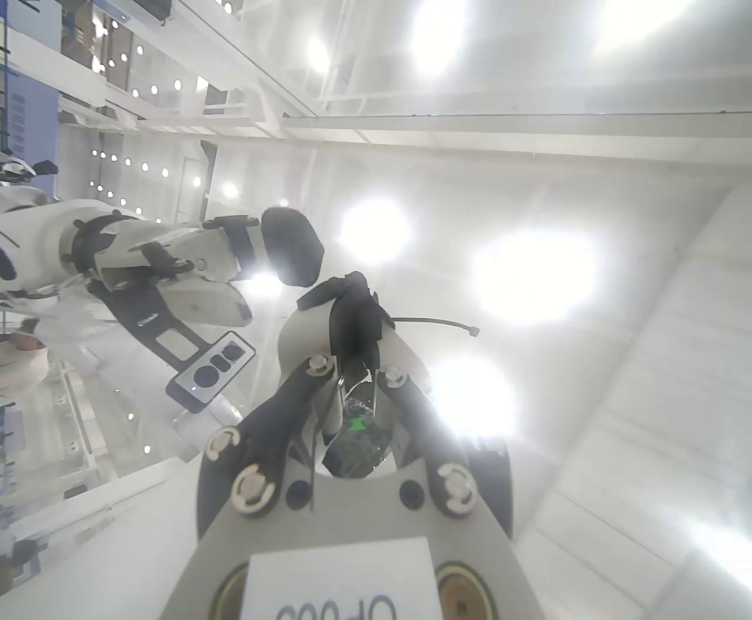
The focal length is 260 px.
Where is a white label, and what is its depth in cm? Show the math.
Pixel: (388, 580)
Opposite edges: (247, 579), (435, 579)
Apparent size = 435 - 247 = 188 px
True size ~ 3.6 cm
Distance from the camera = focal length * true size / apparent size = 260 * 3.6 / 188 = 5.0 cm
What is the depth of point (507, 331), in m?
2.205
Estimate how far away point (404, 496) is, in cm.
6.5
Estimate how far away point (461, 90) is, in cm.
228.6
